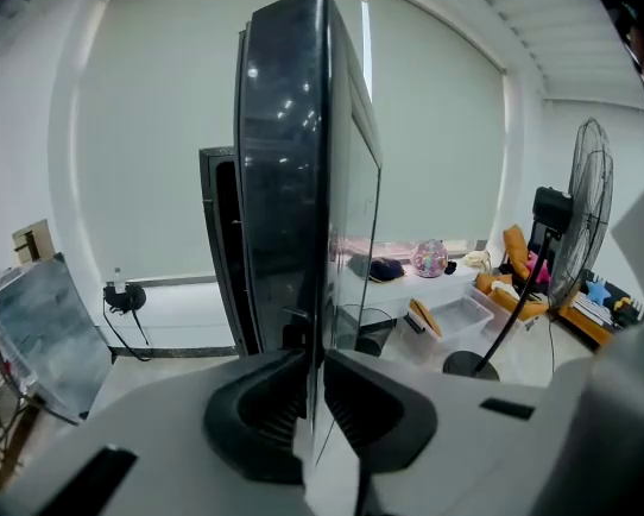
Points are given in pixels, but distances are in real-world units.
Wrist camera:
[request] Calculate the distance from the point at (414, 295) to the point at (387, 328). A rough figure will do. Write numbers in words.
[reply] Twenty-nine centimetres.
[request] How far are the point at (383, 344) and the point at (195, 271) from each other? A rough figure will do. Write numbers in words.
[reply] One hundred twenty-five centimetres.
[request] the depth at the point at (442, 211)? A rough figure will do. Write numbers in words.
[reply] One hundred twenty-four centimetres.
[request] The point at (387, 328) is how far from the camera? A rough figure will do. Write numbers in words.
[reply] One hundred thirteen centimetres.
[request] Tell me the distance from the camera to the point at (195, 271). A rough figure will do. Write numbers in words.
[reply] Ninety-four centimetres.
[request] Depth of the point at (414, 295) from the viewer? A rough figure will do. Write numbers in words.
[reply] One hundred fourteen centimetres.
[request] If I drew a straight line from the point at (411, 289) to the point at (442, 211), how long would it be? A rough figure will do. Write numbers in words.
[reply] Sixty-eight centimetres.
